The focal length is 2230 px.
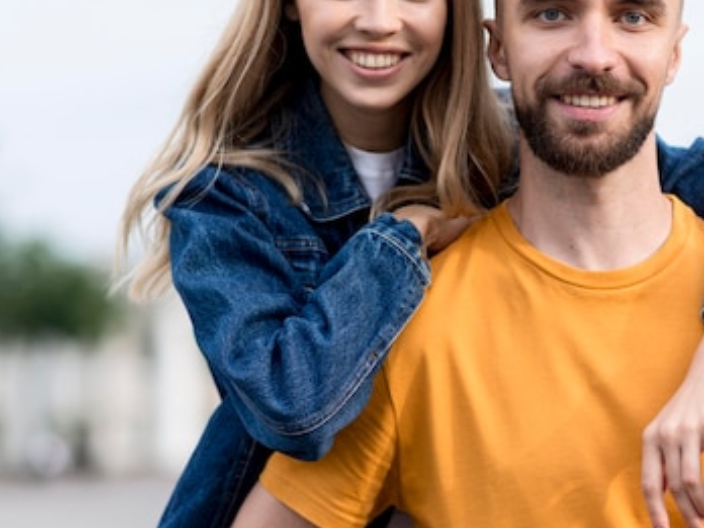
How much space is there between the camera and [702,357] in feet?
11.0

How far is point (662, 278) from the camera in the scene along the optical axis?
11.6ft

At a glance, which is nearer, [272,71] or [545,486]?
[545,486]

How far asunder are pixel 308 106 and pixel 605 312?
847mm

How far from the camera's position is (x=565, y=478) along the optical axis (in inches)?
134

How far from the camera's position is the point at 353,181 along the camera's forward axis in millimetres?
4011

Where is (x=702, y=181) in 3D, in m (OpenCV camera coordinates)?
(0.62, -0.15, 3.91)

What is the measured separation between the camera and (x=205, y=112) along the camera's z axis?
399 centimetres

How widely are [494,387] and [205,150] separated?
757 mm

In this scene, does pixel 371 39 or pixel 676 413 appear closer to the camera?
pixel 676 413

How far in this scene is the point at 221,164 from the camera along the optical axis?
3841 millimetres

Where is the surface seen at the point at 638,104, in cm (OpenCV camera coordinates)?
(44, -25, 343)

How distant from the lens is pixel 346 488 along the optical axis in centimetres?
354

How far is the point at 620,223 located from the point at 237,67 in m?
0.84

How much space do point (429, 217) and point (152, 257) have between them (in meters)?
0.59

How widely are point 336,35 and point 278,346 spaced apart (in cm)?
67

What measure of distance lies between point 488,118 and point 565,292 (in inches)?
21.3

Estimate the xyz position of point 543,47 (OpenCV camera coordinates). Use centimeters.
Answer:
(29, -33, 342)

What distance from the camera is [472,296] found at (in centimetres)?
358

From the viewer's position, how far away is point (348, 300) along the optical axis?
11.6 feet

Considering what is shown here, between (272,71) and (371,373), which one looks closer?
(371,373)
